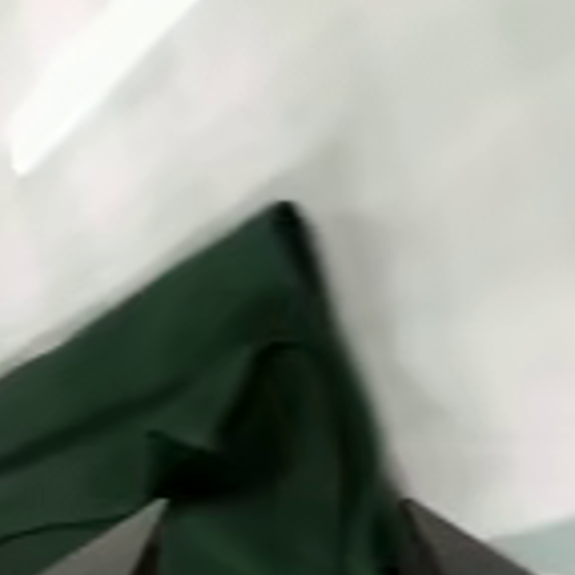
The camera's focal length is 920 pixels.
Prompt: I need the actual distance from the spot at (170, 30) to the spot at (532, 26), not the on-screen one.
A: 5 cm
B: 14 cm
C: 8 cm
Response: B

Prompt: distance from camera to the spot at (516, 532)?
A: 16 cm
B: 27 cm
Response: B

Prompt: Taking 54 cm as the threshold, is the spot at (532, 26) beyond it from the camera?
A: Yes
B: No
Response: B

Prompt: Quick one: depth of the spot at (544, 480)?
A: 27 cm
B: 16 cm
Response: A

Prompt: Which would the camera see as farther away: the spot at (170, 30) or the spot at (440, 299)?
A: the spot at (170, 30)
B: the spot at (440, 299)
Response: A

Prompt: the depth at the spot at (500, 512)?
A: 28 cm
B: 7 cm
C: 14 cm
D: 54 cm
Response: A

